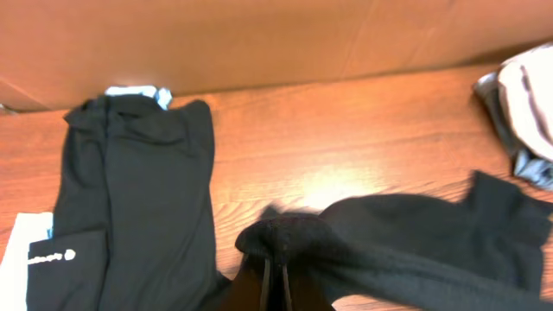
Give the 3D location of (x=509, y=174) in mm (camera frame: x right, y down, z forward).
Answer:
(455, 35, 546)

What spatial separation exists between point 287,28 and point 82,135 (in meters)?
0.464

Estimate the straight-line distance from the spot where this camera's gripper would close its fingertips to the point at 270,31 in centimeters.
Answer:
44.5

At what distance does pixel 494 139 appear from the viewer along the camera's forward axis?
57.5 centimetres

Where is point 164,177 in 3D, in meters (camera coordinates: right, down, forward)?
(-0.220, 0.042, 0.544)

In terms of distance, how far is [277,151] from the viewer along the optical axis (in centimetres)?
57.2

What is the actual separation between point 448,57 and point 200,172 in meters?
0.581

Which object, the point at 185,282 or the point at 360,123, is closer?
the point at 185,282

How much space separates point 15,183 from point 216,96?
1.440ft

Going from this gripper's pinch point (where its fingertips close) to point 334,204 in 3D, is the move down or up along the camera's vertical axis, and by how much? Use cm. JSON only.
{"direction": "down", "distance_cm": 5.6}

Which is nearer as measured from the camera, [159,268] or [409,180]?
[159,268]

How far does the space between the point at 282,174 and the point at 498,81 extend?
44.6cm

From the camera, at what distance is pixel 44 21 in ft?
1.323

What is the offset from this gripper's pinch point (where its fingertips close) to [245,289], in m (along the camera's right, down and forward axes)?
(-0.006, -0.004, -0.034)

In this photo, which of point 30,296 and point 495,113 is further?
point 495,113

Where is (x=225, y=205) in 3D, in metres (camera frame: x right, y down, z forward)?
(-0.100, 0.093, 0.532)

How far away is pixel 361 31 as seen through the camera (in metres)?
0.489

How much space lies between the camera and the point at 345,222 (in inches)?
19.45

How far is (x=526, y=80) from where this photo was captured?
49.8 centimetres

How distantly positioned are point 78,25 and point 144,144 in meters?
0.230

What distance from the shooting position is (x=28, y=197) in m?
0.546

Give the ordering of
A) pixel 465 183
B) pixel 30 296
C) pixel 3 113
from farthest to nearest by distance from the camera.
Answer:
pixel 3 113 → pixel 465 183 → pixel 30 296

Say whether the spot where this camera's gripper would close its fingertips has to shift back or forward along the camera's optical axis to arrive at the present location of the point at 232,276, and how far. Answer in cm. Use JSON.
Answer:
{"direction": "forward", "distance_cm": 38.9}

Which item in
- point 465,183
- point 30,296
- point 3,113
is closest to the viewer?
point 30,296

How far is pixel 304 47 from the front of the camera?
0.513m

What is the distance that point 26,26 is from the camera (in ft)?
1.347

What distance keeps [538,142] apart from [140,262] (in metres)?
0.738
